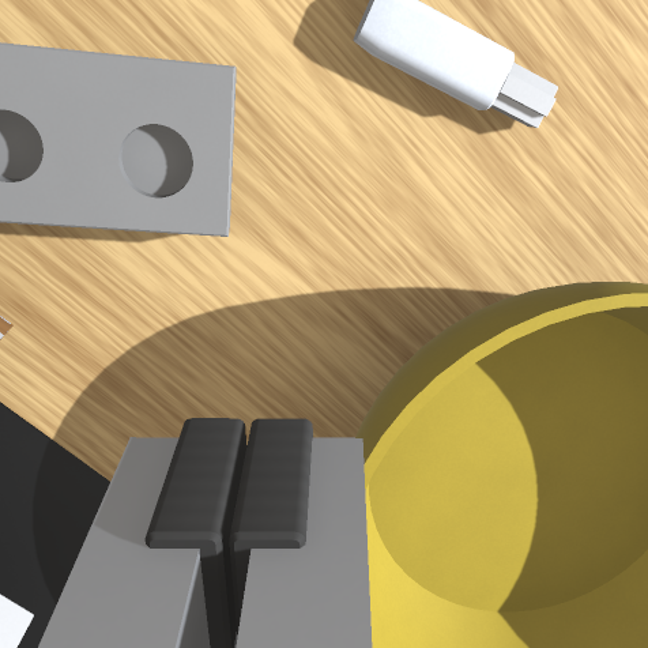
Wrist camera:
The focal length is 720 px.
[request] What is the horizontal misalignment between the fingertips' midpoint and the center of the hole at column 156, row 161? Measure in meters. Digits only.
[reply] 0.034
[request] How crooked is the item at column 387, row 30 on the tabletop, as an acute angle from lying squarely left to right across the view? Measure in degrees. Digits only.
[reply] 24
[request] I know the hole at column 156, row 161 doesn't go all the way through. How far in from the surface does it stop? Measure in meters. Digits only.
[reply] 0.005
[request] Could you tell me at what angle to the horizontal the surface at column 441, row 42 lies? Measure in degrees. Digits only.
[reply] 0
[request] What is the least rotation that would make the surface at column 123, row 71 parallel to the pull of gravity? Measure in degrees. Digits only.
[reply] 90
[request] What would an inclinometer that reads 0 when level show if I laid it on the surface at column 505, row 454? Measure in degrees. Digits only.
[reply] 0
